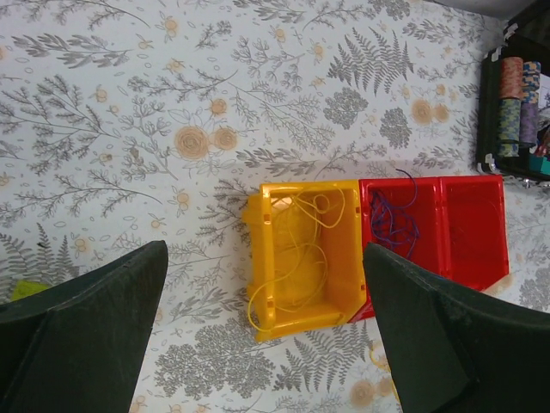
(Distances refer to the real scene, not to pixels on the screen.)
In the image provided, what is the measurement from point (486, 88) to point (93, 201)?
60.9 cm

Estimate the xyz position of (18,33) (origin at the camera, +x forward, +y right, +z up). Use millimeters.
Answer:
(337, -252, 178)

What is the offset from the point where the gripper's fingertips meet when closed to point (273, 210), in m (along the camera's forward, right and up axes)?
(0.275, 0.008, 0.017)

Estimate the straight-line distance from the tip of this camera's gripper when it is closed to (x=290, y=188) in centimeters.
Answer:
20.4

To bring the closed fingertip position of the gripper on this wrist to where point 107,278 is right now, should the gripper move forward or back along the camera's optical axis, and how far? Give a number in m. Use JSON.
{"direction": "back", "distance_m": 0.051}

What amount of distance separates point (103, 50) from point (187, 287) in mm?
279

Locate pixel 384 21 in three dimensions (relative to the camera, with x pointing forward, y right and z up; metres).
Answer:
(0.499, 0.174, 0.281)

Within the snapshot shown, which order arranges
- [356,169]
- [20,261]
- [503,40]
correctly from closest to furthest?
[20,261], [356,169], [503,40]

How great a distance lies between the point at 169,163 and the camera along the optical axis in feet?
1.266

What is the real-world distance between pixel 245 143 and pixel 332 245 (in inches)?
6.60

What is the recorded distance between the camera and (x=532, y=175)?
55.0cm

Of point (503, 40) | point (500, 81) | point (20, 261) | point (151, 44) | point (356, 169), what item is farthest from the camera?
point (503, 40)

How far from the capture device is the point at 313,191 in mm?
369

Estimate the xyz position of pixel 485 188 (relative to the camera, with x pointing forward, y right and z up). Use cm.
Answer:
(47.4, 30.8, 2.9)

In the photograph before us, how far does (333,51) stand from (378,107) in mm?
103

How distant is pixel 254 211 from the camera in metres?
0.365

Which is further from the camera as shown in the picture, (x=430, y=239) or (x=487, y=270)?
(x=487, y=270)

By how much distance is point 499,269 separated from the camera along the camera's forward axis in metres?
0.466

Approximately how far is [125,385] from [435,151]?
0.542 metres

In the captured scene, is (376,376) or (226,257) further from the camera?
(376,376)

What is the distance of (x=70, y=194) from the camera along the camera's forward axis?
350 millimetres

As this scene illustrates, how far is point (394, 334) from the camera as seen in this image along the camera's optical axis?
0.113 meters

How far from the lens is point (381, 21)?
1.630 ft

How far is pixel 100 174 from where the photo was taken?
360mm

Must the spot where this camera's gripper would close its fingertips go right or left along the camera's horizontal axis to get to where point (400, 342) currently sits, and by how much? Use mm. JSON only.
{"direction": "right", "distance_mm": 44}

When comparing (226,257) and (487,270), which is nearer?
(226,257)

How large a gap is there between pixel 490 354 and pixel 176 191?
0.359 metres
